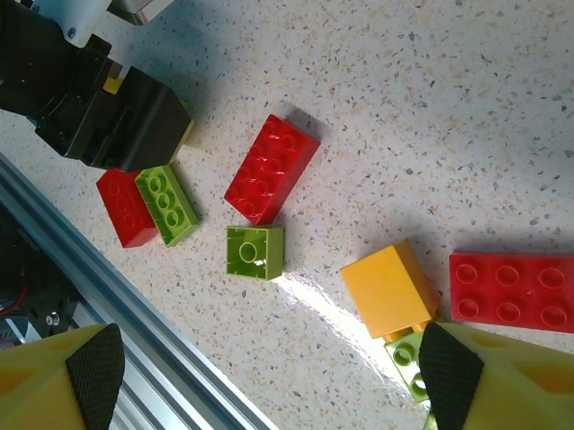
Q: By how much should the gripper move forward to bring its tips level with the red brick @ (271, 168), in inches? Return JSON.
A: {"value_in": 5.8}
